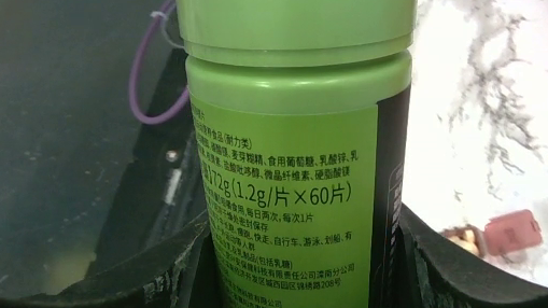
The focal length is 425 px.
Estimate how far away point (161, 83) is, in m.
0.473
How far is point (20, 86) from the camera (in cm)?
51.3
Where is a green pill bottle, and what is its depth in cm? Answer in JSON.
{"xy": [293, 107], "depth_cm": 7.4}
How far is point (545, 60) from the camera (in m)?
0.403
